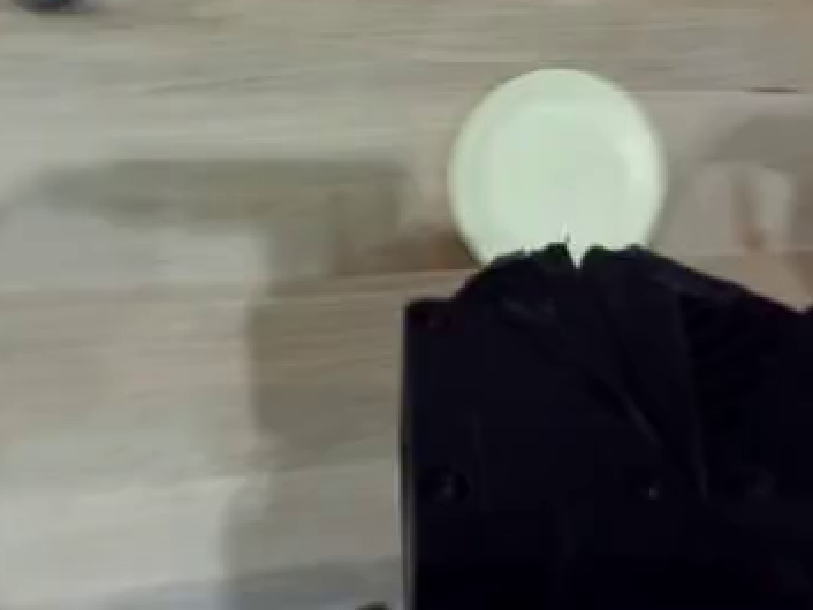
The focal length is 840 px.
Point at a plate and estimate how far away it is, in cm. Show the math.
Pixel: (558, 176)
Endpoints: (449, 169), (661, 158)
Size in pixels = √((661 − 449)² + (169 − 158)²) = 212 px
Real size ≈ 11.6 cm
Depth = focal length × real size / size in pixels = 840 × 11.6 / 212 = 46.0 cm
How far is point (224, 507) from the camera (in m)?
0.398
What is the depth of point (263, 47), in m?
0.415
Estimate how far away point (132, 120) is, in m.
0.401
